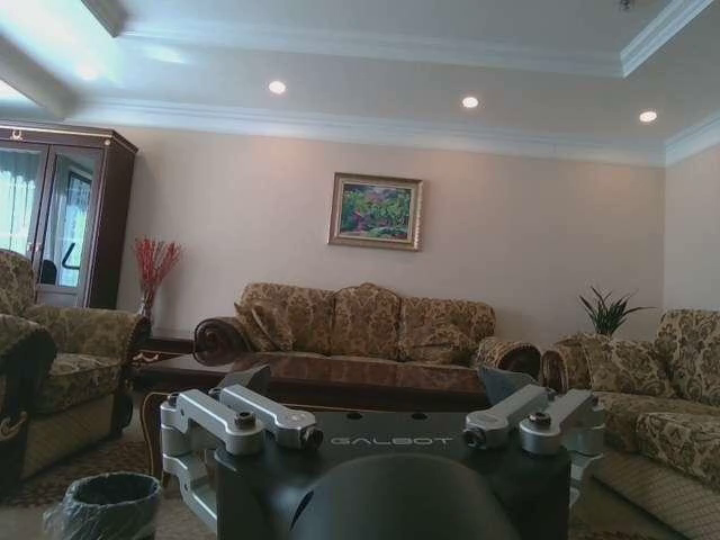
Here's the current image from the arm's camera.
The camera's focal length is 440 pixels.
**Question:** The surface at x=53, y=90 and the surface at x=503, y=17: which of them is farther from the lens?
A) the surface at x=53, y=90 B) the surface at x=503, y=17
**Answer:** A

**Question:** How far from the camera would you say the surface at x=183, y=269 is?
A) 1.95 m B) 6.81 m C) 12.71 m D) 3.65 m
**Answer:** D

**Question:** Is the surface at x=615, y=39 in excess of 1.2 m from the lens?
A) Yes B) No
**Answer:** A

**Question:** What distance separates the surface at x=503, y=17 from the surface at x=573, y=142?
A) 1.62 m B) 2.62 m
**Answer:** A

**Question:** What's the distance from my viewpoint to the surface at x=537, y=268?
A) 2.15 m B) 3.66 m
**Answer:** B

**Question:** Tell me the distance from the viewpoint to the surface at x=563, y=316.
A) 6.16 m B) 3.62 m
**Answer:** B

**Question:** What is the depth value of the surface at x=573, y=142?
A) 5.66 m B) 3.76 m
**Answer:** B

